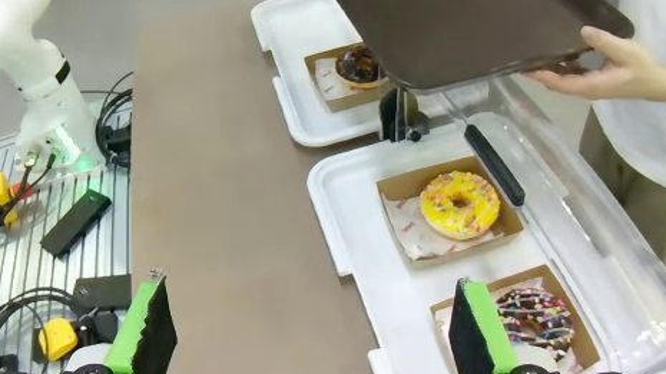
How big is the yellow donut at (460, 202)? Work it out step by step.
True size ≈ 9.4 cm
Edges: (421, 206), (499, 206)
Apparent size = 499 − 421 = 78 px
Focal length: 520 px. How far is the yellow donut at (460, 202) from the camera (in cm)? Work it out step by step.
Depth = focal length × true size / apparent size = 520 × 9.4 / 78 = 62.7 cm
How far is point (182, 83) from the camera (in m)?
0.927
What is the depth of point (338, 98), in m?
0.805
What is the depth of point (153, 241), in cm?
67.3
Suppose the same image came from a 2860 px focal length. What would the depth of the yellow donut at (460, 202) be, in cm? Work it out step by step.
Depth = focal length × true size / apparent size = 2860 × 9.4 / 78 = 344.7 cm
